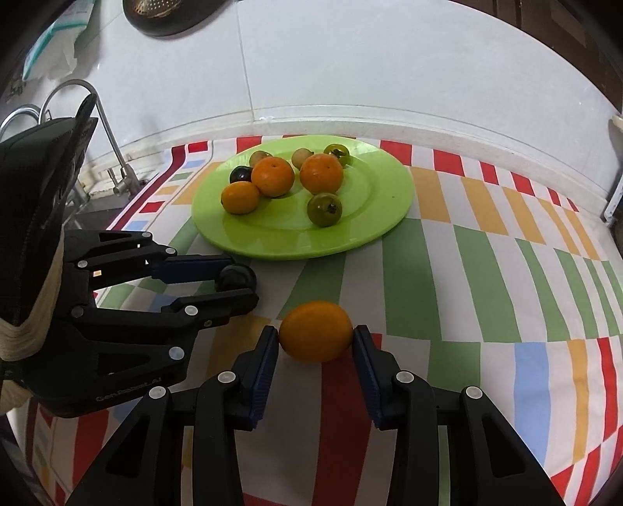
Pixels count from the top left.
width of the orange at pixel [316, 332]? 1.4 inches
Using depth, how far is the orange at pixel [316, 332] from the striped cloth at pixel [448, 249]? 5.4 inches
